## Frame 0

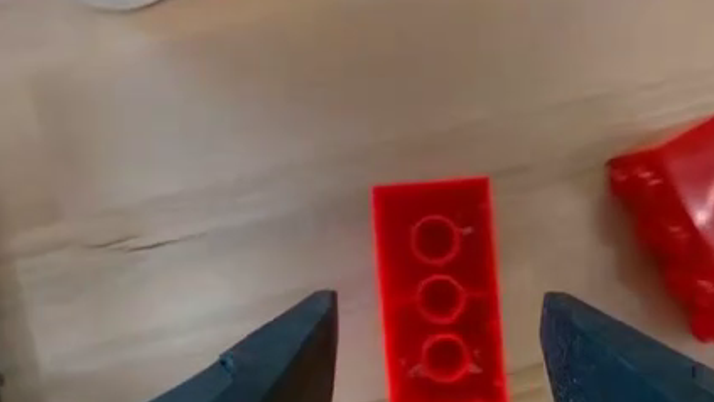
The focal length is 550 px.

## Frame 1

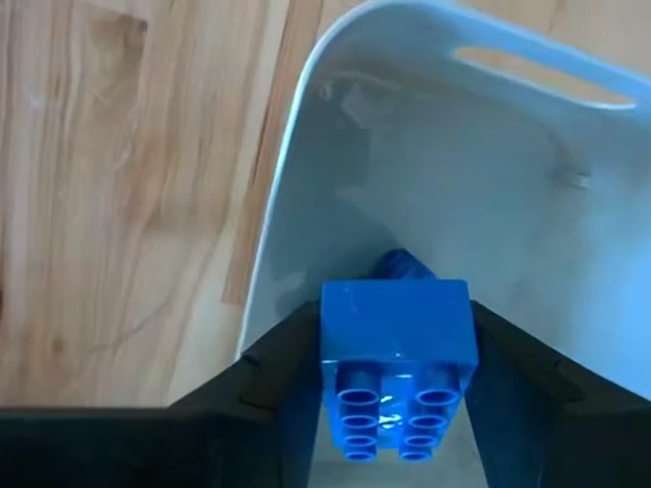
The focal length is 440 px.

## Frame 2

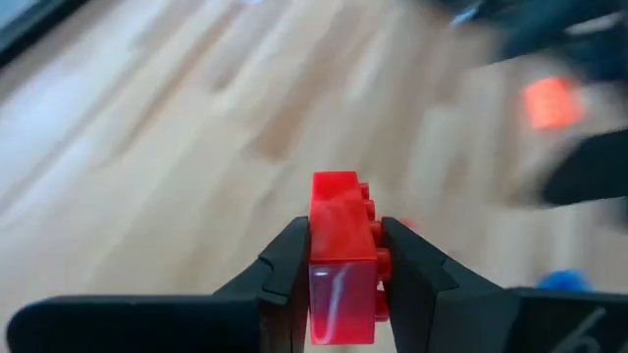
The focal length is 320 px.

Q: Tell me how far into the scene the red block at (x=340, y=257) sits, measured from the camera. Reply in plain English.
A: Its depth is about 3.4 inches.
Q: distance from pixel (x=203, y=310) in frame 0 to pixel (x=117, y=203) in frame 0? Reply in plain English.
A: I'd say 1.8 inches.
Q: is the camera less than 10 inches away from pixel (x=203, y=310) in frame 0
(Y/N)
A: Y
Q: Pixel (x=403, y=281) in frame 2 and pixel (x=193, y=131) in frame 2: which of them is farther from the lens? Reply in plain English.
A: Pixel (x=193, y=131) in frame 2 sits farther back.
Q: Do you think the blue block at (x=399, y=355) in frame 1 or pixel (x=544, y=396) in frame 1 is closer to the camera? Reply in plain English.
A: Pixel (x=544, y=396) in frame 1 is in front.
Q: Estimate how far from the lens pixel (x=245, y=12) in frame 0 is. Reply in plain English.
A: I'd estimate 6.9 inches.
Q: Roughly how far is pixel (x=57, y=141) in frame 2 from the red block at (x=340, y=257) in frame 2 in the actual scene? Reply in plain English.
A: I'd say 12.6 inches.
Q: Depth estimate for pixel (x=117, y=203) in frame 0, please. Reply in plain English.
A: Roughly 7.3 inches.
